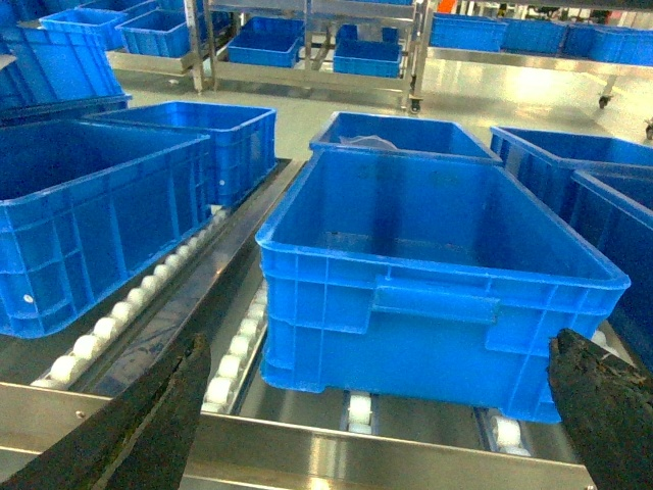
I need to know which of the glossy ribbed blue plastic crate at pixel (428, 295) and point (606, 426) is farther from the camera.
The glossy ribbed blue plastic crate at pixel (428, 295) is farther.
How far does the camera sit from point (532, 229)?
Looks like 52.7 cm.
Distance of point (62, 217) from the lens?
About 44.8 cm from the camera.
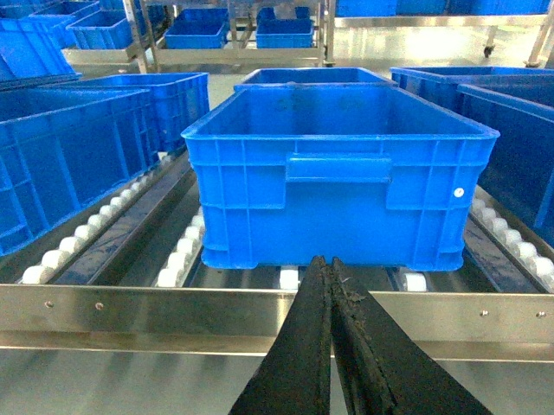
I need to know which of point (509, 295) and point (220, 108) is farther from the camera.
Point (220, 108) is farther.
How far does the camera sit from the crates at pixel (342, 173)?
Looks like 33.9 cm.
Distance of the shelf rail at pixel (174, 314) from the lens?
About 37.4 cm from the camera.
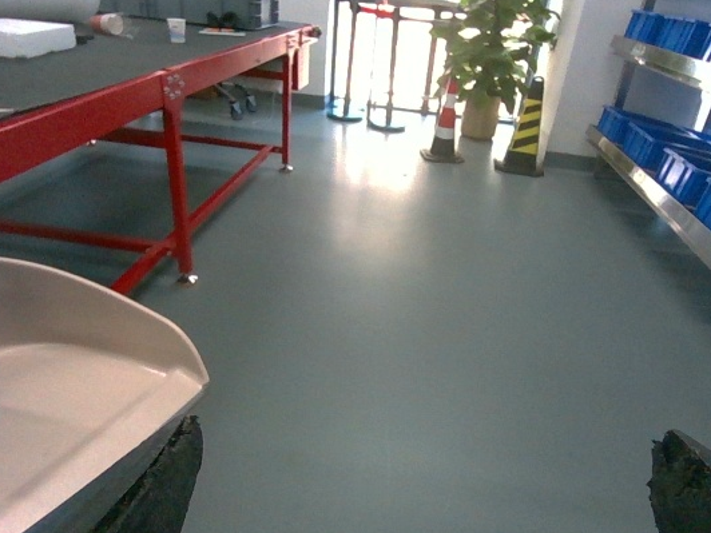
I need to know which of point (100, 330) and point (664, 501) is farther from the camera.
Point (100, 330) is farther.
How far does the camera sit from point (44, 62)?
Looks like 162.5 cm.
Distance of point (59, 32) from the lens?
About 178.3 cm from the camera.
